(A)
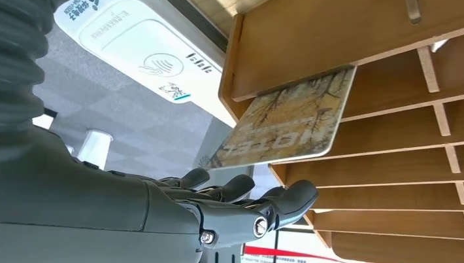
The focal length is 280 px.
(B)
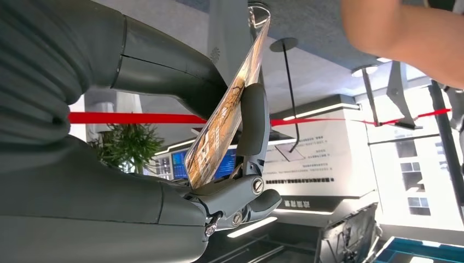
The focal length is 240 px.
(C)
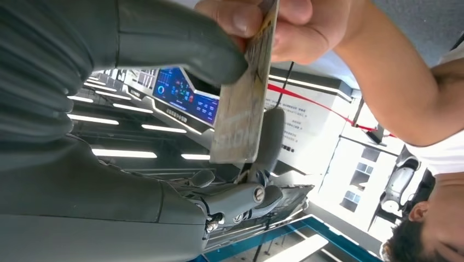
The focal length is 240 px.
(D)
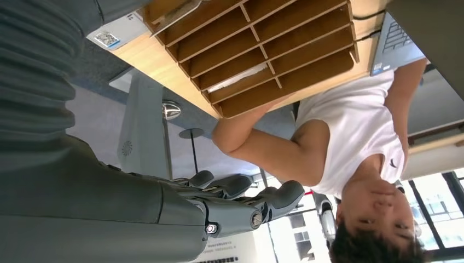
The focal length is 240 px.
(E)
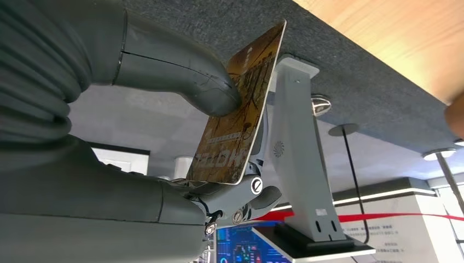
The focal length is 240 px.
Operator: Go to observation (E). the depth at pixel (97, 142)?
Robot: Around 240.6 centimeters.
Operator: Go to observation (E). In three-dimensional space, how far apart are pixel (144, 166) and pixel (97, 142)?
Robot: Around 55.9 centimeters.
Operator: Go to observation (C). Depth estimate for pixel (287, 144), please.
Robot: Around 548.6 centimeters.
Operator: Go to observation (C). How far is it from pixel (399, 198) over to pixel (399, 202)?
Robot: Around 3.1 centimeters.
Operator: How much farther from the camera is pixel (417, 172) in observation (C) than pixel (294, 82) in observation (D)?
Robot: 104.4 centimeters.
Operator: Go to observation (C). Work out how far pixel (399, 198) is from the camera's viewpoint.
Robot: Around 138.0 centimeters.
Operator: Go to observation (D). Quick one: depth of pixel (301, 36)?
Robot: Around 27.4 centimeters.
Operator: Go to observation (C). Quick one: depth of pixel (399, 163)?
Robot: Around 141.2 centimeters.
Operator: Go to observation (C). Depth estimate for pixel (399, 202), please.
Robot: Around 138.9 centimeters.
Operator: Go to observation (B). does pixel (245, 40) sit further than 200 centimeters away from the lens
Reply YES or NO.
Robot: NO.
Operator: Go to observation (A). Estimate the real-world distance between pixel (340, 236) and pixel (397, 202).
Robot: Around 7.1 centimeters.
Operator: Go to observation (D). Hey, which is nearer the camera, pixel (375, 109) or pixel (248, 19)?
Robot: Pixel (248, 19).
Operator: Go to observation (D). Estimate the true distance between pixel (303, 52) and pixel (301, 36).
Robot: Around 2.3 centimeters.
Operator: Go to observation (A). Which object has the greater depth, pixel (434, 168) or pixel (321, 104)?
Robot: Pixel (434, 168).
